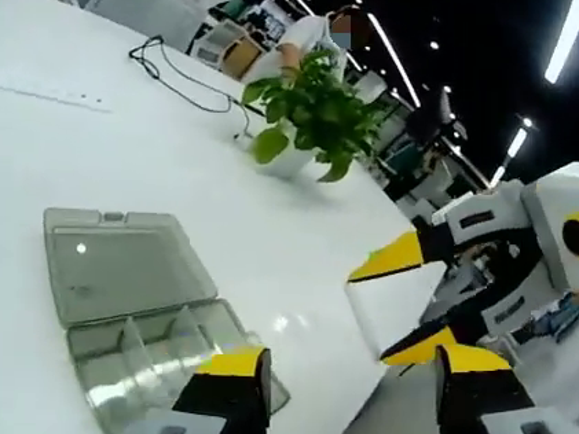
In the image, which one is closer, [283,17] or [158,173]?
[158,173]

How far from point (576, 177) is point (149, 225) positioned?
356 mm

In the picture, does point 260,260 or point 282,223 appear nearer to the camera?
point 260,260

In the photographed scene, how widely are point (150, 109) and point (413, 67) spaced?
5225mm

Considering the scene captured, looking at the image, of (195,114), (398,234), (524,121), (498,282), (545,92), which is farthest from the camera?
(524,121)

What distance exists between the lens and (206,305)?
252mm

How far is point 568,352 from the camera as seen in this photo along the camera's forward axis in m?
1.27

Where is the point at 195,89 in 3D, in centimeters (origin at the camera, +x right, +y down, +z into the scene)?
(-28.3, -35.8, 75.0)

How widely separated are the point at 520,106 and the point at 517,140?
2.414 feet

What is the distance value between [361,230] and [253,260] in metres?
0.52

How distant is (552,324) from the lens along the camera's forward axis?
1.69m

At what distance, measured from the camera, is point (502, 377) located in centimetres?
6.4

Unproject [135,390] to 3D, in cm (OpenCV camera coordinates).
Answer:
(-13.2, 13.3, 17.7)

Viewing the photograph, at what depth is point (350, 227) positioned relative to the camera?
31.93 inches

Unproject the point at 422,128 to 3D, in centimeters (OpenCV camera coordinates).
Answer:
(93.2, -64.9, 184.9)

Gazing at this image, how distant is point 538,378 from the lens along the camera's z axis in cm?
132.3

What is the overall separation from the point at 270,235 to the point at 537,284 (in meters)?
0.41

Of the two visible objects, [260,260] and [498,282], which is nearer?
[498,282]

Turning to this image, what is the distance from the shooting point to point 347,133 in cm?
60.8

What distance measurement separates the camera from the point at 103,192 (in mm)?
298

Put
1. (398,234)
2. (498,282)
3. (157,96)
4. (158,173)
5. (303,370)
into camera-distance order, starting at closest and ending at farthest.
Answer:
(498,282) < (303,370) < (158,173) < (157,96) < (398,234)

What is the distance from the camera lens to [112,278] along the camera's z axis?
217 mm

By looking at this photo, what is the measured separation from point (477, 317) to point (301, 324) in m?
0.28
